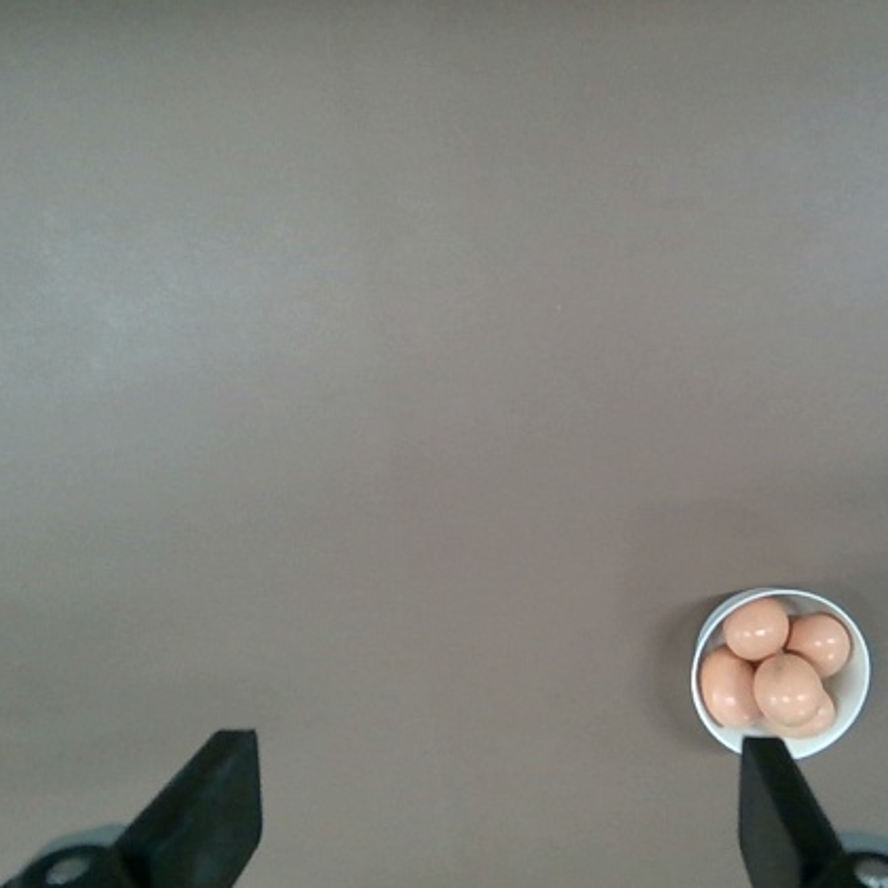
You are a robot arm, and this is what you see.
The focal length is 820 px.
Which edge of the photo, right or left, is the orange-brown egg @ (728, 675) farther from? Left
Viewing the camera frame through a mirror by mistake, on which side of the gripper would the orange-brown egg @ (728, 675) seem to be, right or left? Left
If a crop mistakenly cut the part of the bowl @ (848, 686) out of the photo, which half was removed, left or right? Right
Turned upside down by a half turn, would the image show the bowl @ (848, 686) in its left half? Yes
